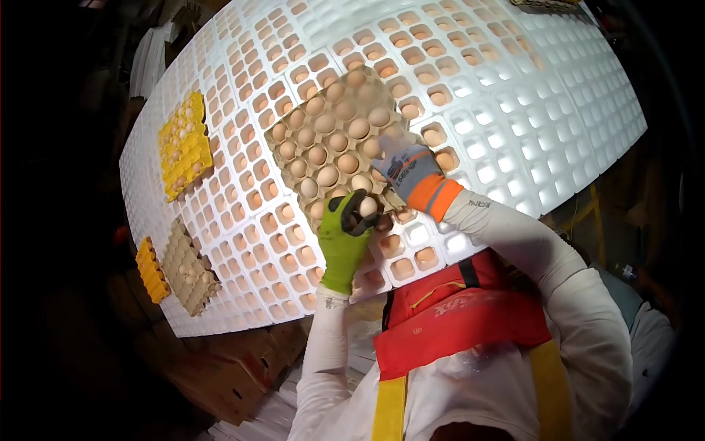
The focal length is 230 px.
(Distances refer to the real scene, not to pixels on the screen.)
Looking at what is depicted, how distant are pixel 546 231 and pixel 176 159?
0.958m

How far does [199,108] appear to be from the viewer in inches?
21.45

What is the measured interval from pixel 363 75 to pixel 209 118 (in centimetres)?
50.5

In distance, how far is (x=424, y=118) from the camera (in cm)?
41.4

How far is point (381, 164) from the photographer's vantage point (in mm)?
344

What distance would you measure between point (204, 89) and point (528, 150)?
3.241ft

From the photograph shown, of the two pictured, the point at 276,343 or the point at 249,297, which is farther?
the point at 276,343

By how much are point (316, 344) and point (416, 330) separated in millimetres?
183

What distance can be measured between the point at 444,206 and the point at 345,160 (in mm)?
215

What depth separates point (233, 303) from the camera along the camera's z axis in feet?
2.057

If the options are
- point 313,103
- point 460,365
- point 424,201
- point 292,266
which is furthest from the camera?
point 292,266

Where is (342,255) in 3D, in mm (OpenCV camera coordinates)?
(-17, 65, 345)

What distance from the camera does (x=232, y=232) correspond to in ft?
1.881

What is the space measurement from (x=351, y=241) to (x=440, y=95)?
379 mm

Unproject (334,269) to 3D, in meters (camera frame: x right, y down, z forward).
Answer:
(-0.032, 0.089, 0.355)

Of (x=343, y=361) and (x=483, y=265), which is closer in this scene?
(x=343, y=361)

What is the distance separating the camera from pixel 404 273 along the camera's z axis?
514 mm

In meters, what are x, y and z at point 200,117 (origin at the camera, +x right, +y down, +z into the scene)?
(-0.489, -0.308, 0.544)

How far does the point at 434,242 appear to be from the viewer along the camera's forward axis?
43.8 cm

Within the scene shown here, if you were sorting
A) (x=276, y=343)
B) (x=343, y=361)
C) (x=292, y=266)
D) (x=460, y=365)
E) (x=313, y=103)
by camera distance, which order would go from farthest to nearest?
(x=276, y=343), (x=292, y=266), (x=313, y=103), (x=343, y=361), (x=460, y=365)

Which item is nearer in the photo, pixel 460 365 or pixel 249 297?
pixel 460 365

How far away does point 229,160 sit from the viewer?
547mm

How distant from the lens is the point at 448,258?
439mm
